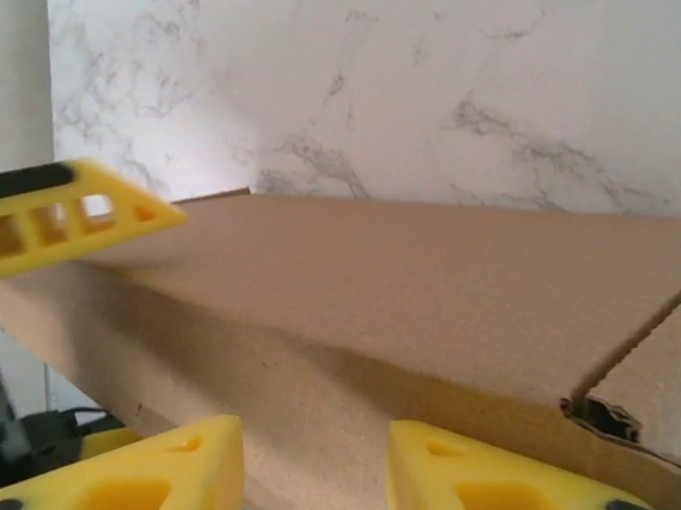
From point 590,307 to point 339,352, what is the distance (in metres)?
0.05

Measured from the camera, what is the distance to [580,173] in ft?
0.75

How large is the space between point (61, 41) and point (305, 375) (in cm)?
61.4

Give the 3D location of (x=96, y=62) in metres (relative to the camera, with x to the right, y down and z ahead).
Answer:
(-0.241, -0.190, 0.527)

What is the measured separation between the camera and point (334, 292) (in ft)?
0.45

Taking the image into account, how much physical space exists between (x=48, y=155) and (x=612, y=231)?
2.270 feet

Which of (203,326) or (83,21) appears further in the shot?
(83,21)

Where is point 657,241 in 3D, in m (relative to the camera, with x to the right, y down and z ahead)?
(0.095, -0.004, 0.170)

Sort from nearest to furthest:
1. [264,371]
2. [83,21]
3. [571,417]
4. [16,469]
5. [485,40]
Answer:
[571,417] → [264,371] → [16,469] → [485,40] → [83,21]

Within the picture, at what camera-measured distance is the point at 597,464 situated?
0.245 feet

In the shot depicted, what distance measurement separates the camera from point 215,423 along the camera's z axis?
0.09 meters

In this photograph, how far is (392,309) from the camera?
122mm

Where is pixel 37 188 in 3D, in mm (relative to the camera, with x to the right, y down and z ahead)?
(-80, -18, 141)

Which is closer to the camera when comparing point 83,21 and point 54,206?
point 54,206

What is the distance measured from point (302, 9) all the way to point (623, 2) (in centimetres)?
18.1

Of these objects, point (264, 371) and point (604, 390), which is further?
point (264, 371)

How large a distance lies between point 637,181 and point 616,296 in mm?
115

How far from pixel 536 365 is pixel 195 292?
0.09 m

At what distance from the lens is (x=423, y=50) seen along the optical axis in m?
0.27

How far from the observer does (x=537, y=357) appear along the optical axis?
93 mm

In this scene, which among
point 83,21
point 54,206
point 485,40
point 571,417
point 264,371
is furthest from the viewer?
point 83,21

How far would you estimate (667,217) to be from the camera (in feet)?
0.69

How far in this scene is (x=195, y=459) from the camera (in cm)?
7.4
